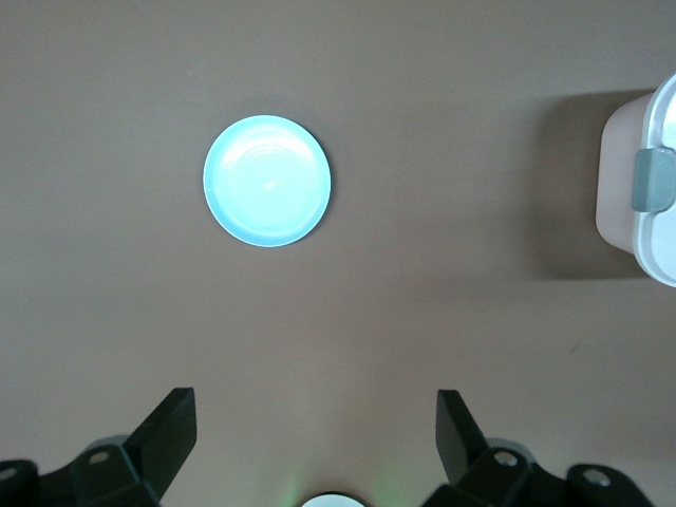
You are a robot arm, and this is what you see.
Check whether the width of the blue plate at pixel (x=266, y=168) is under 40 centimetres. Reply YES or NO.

YES

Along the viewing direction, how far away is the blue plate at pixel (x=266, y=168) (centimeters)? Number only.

59.5

